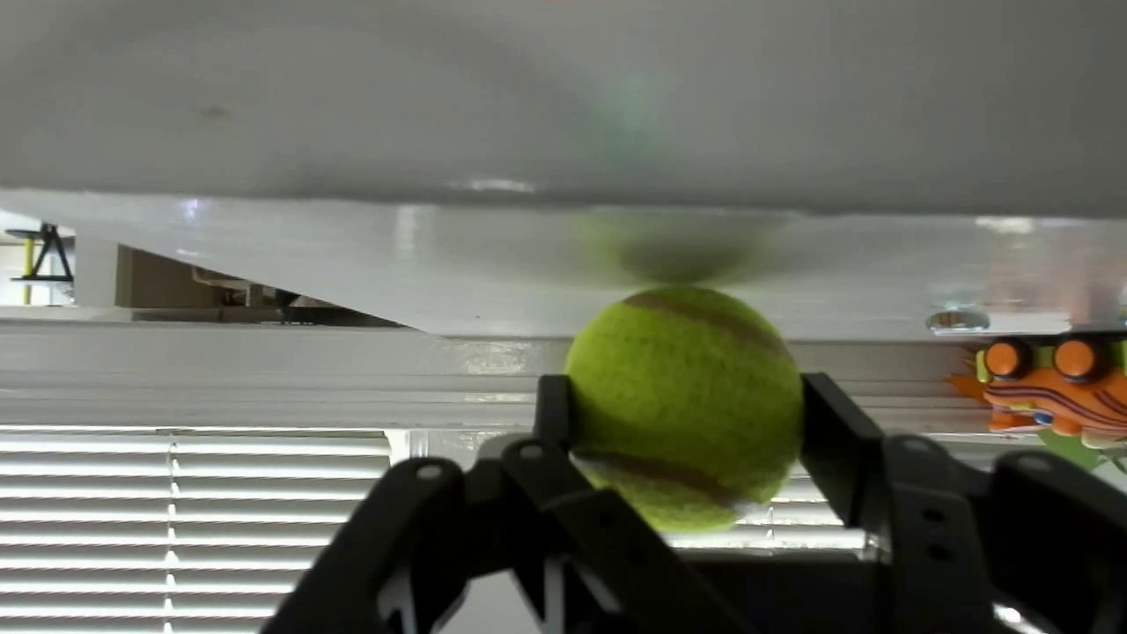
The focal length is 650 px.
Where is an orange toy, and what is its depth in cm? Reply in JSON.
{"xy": [1057, 388], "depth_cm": 39.7}
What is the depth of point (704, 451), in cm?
13.5
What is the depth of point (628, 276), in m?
0.162
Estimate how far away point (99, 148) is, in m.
0.089
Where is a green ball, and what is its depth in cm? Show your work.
Location: (682, 414)
Opposite edges: (673, 286), (700, 531)
Apparent size = √((700 − 673)² + (531 − 286)²) = 246 px
True size ≈ 5.6 cm
Distance from the camera = focal length × true size / apparent size = 650 × 5.6 / 246 = 14.8 cm
